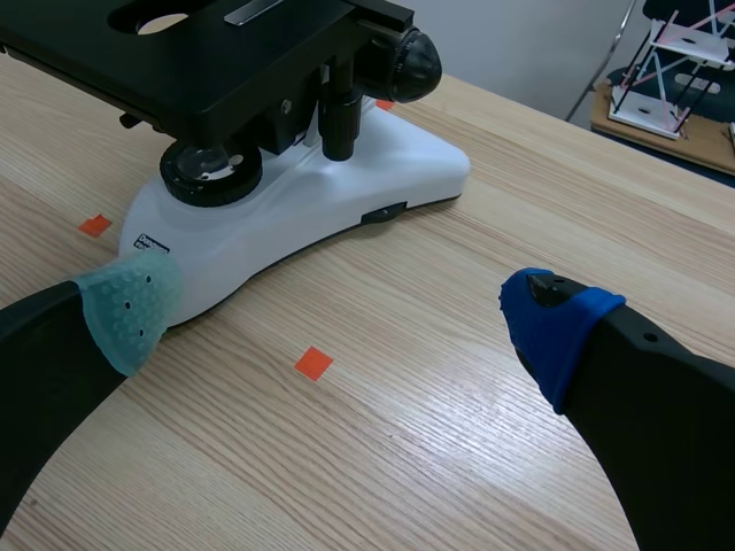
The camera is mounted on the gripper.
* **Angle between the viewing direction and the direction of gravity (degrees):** 35
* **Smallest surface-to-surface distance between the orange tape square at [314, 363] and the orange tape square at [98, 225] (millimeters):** 196
